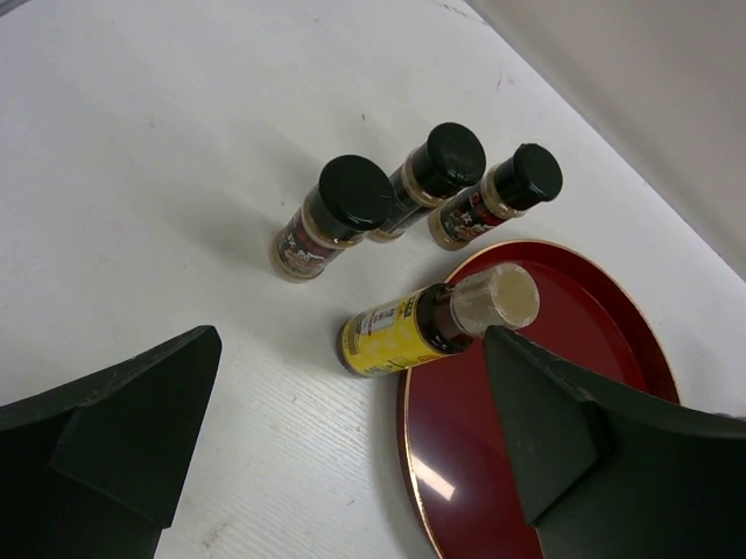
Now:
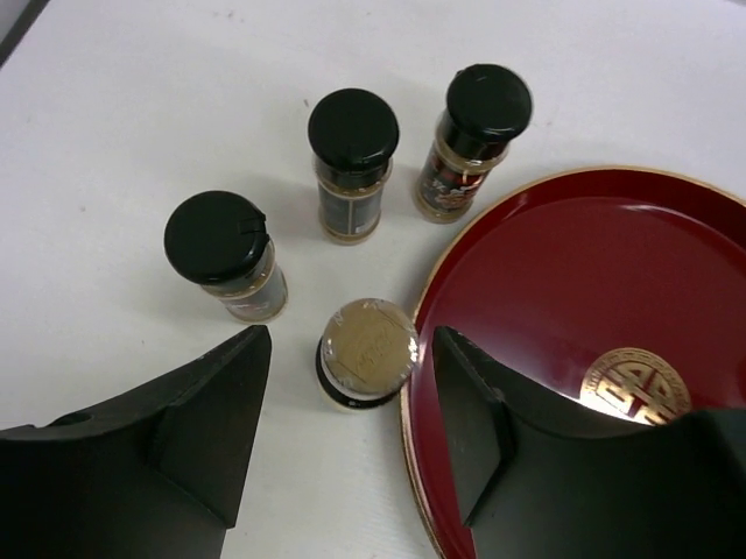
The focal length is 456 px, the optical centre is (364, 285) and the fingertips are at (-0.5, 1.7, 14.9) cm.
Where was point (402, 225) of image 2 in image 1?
[418, 241]
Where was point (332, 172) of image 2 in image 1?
[427, 173]
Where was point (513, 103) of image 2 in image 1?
[556, 176]
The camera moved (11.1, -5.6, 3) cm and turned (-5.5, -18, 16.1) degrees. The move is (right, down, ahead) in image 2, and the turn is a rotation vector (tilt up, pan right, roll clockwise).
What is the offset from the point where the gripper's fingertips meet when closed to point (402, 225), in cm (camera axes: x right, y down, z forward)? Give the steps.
In image 1: (418, 241)
Lens distortion: small
With the camera's turn undone = (418, 241) rotated by (5.5, 18, -16.1) degrees = (551, 154)
Disparity in x = 551 − 402 = 149 px
Pixels from centre = 551 − 364 = 187 px
Depth = (focal length × move right − pixels from centre × move ahead) / disparity = (456 × 11.1 − 187 × 3) / 149 = (5061.6 − 561) / 149 = 4500.6 / 149 = 30.2 cm
Right of the camera = (x − centre x) × depth / focal length = (402 − 364) × 30.2 / 456 = 2.5 cm
Down from the camera = (y − centre y) × depth / focal length = (225 − 285) × 30.2 / 456 = -4.0 cm
Offset = (right, down, depth) − fingertips = (2.5, -4.0, 30.2) − (-0.5, 1.7, 14.9) = (3.0, -5.7, 15.3) cm
Between the fingers? no
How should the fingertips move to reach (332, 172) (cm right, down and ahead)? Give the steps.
In image 1: (427, 173)
Lens distortion: small
With the camera's turn undone = (427, 173) rotated by (5.5, 18, -16.1) degrees = (541, 77)
Disparity in x = 541 − 332 = 209 px
Pixels from centre = 541 − 364 = 177 px
Depth = (focal length × move right − pixels from centre × move ahead) / disparity = (456 × 11.1 − 177 × 3) / 209 = (5061.6 − 531) / 209 = 4530.6 / 209 = 21.7 cm
Right of the camera = (x − centre x) × depth / focal length = (332 − 364) × 21.7 / 456 = -1.5 cm
Down from the camera = (y − centre y) × depth / focal length = (172 − 285) × 21.7 / 456 = -5.4 cm
Offset = (right, down, depth) − fingertips = (-1.5, -5.4, 21.7) − (-0.5, 1.7, 14.9) = (-1.0, -7.1, 6.8) cm
Between the fingers? no
